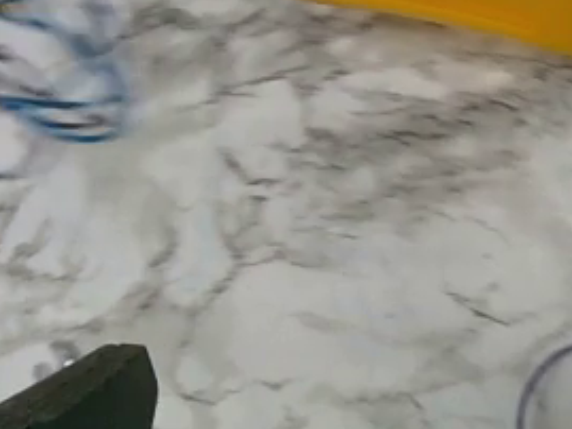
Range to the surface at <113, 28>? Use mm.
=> 392 mm.
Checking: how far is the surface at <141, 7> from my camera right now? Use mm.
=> Maybe 382 mm.
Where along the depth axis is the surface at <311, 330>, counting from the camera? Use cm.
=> Roughly 30.9 cm from the viewpoint.
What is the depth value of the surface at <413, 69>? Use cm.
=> 29.7 cm or so.
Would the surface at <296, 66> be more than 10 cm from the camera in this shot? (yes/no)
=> Yes.
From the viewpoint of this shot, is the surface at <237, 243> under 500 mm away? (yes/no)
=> Yes.
